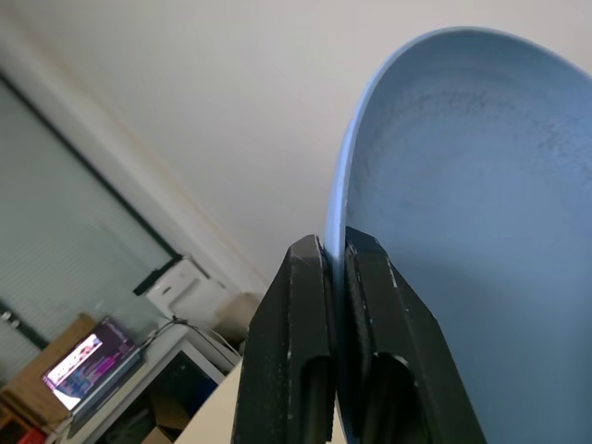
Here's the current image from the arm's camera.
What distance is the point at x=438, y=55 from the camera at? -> It's about 12.9 cm away.
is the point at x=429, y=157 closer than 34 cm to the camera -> yes
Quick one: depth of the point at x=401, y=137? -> Looks like 13.2 cm.
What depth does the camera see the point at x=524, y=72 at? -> It's about 15.1 cm away.
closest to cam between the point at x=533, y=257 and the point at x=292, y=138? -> The point at x=533, y=257 is the nearer one.
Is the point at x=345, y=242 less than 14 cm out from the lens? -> yes
